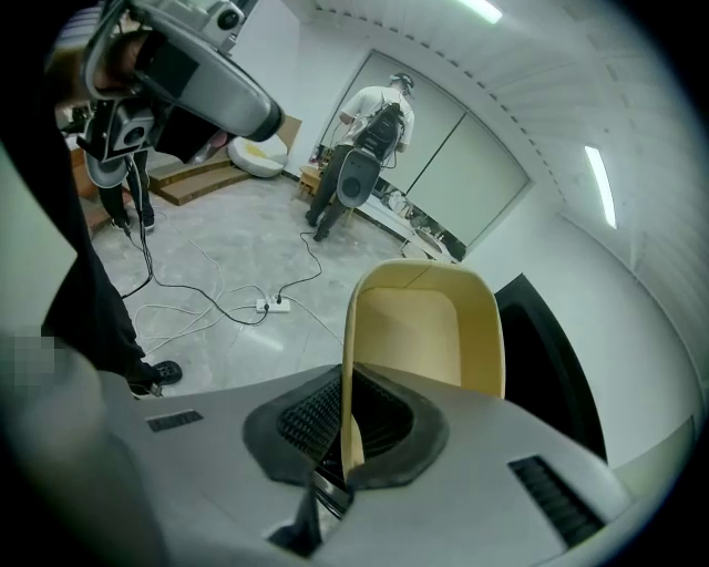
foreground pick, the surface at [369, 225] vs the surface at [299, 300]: surface at [299, 300]
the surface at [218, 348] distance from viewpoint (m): 0.76
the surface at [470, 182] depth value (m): 2.43
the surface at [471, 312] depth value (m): 0.13
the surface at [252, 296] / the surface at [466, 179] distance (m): 3.66
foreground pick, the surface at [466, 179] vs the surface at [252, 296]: surface at [252, 296]
